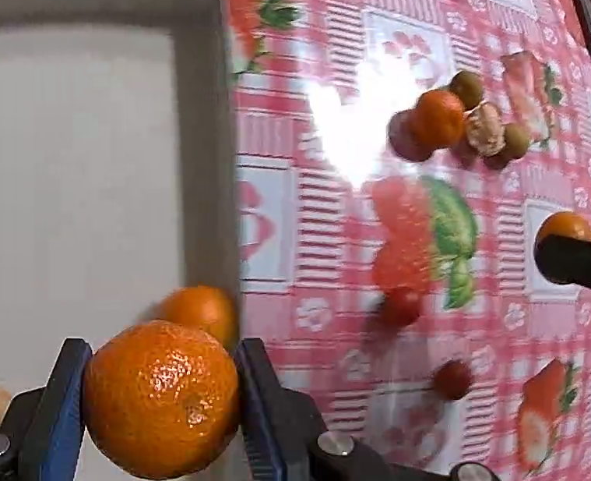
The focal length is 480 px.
What's the range from the camera to the spot at (408, 395) (m)?
Answer:
Maybe 0.277 metres.
Let me know the depth of the spot at (20, 323). Give it in m.
Answer:
About 0.206 metres.
Which of these is closer to the viewer: the spot at (123, 445) or the spot at (515, 104)?
Answer:
I'd say the spot at (123, 445).
